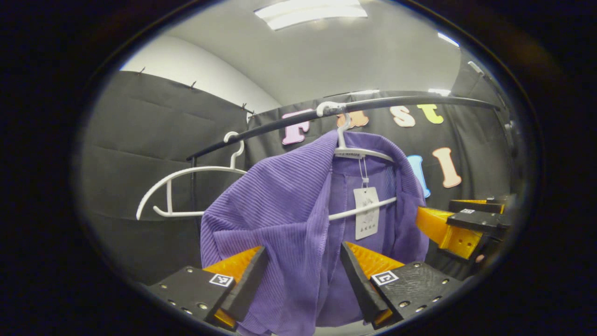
How much distance separates the camera from the spot at column 284, row 227 (cm)? Return JSON.
Answer: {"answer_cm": 13.4}
Is the spot at column 227, row 180 further back in the scene than the spot at column 308, row 267? Return JSON.
Answer: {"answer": true}
What's the depth of the spot at column 198, row 105 in this frame (cm)? Return JSON.
Answer: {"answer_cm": 90.5}
The spot at column 292, row 270 vs the spot at column 177, row 165, which is nearer the lens? Return JSON.
Answer: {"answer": "spot at column 292, row 270"}
how about the spot at column 214, row 90, is it farther than 90 cm from the camera
Return JSON.
Answer: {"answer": true}
Tell me how far it is between the spot at column 308, row 267 and the spot at column 198, row 105. Measure in cm. Return JSON.
Answer: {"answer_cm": 133.6}
How much distance lies between the spot at column 177, row 165 and the spot at column 284, row 227, point to point (cm)? Return JSON.
Answer: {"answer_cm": 94.4}
